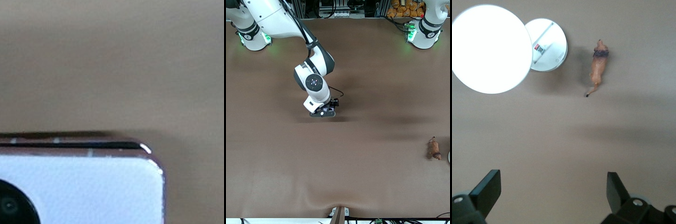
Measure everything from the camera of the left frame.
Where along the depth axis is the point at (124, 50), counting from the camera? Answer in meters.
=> The depth is 0.142 meters.
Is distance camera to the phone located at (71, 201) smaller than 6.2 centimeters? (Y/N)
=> N
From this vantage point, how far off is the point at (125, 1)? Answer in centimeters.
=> Roughly 13.9 centimeters from the viewpoint.
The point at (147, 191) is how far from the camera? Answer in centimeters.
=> I'd say 12.5 centimeters.
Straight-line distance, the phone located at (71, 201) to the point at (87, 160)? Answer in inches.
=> It comes to 0.5 inches.
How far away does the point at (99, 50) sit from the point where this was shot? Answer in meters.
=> 0.142 meters, roughly.
